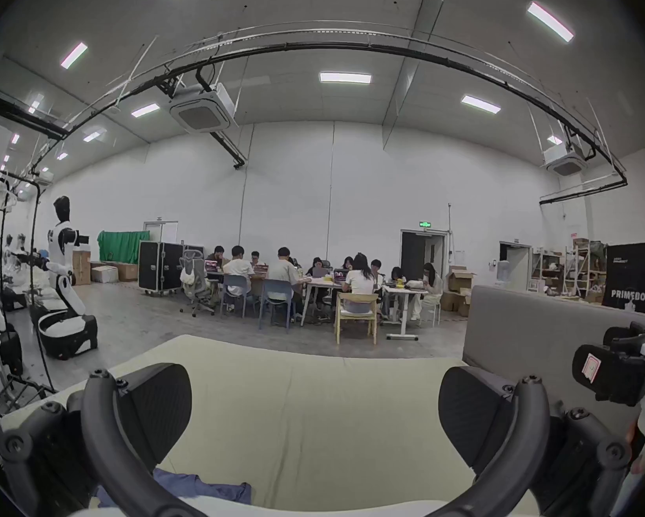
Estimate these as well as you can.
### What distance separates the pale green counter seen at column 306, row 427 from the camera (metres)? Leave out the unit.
0.65

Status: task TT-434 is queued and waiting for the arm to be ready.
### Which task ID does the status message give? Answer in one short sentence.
The task ID is TT-434.

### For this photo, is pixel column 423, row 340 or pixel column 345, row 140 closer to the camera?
pixel column 423, row 340

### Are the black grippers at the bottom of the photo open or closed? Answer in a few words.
They look open.

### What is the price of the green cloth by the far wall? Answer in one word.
Unknown

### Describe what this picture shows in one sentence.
Black robot grippers reach over a pale green surface in a large white-walled hall, where a group of people sit around tables in the background and a white and black robot stands on the left.

